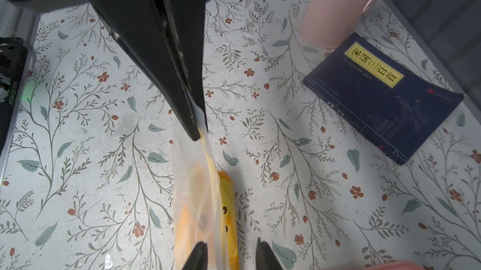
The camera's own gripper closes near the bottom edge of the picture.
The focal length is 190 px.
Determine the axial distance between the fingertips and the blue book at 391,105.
Approximately 218 millimetres.
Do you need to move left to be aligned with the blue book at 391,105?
nope
